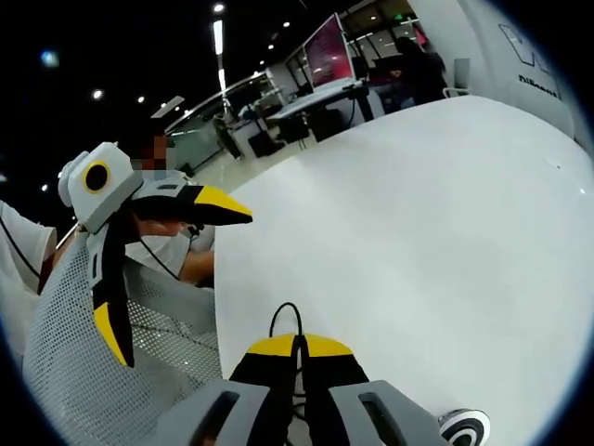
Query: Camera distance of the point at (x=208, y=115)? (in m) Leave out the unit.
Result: 3.884
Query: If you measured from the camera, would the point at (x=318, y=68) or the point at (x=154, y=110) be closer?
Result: point at (x=318, y=68)
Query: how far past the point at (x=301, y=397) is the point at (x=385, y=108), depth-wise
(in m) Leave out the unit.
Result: 1.357
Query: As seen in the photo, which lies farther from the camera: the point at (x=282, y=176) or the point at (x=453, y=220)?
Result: point at (x=282, y=176)
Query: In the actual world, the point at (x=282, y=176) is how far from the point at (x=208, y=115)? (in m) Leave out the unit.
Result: 5.114
